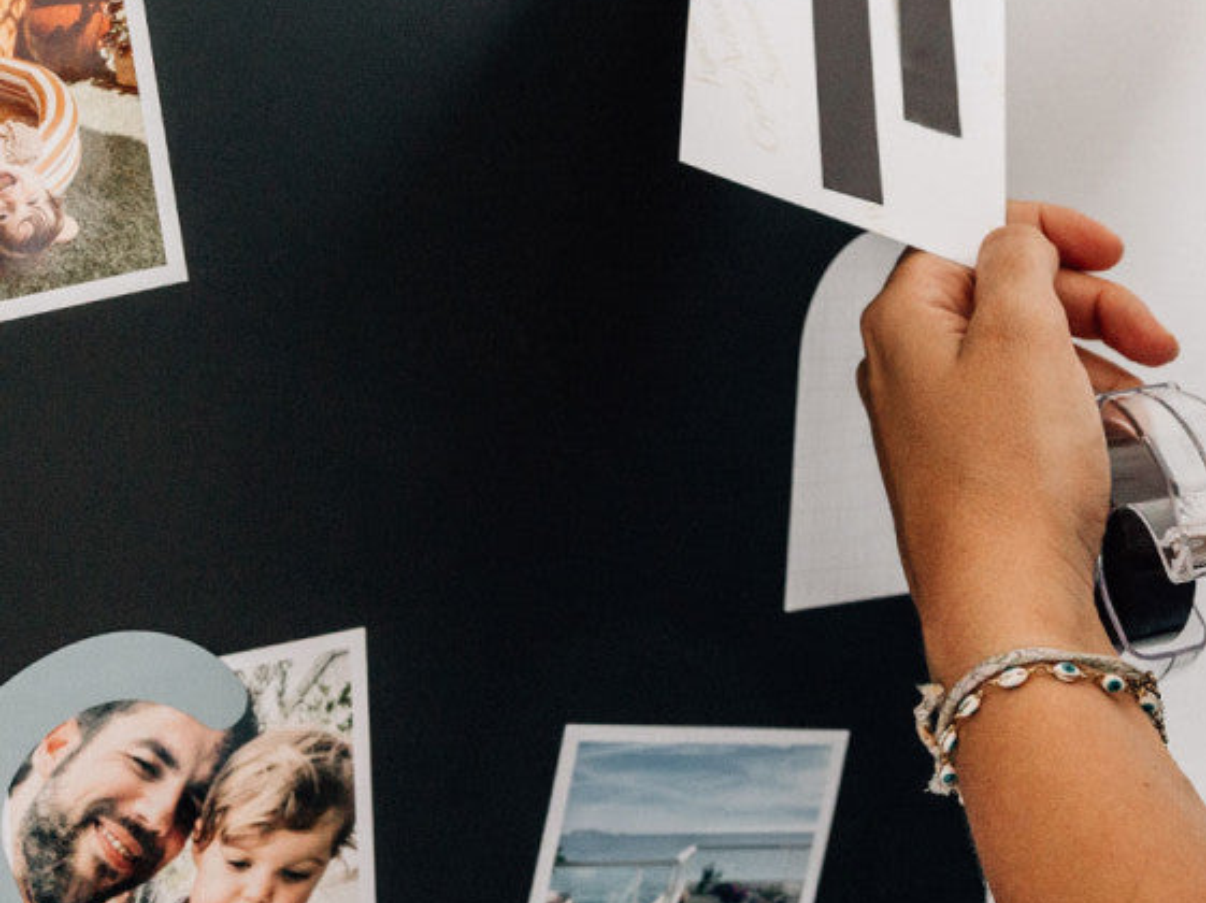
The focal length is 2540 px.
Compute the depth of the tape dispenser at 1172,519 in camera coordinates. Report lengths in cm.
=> 65.3 cm
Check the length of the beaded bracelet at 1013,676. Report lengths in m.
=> 0.055 m
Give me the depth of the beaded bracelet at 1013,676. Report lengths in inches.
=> 23.0 in
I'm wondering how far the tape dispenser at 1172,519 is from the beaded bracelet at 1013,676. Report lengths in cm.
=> 8.7 cm
